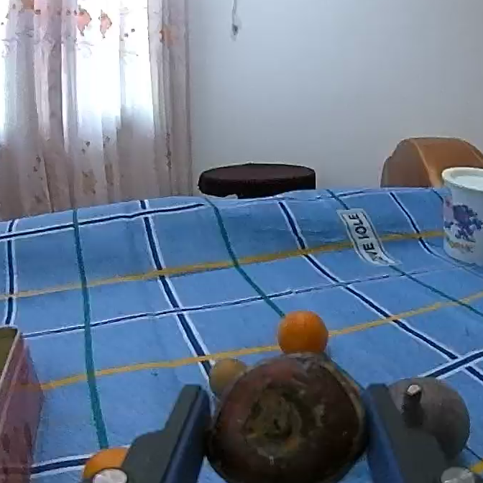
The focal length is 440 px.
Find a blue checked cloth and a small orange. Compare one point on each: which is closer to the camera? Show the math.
Blue checked cloth: pixel (126, 295), depth ≈ 38.7 cm
Small orange: pixel (302, 330), depth ≈ 28.7 cm
Depths: 28.7 < 38.7
Answer: small orange
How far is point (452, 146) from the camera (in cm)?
151.8
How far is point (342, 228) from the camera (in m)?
0.498
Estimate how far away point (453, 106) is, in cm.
230.7
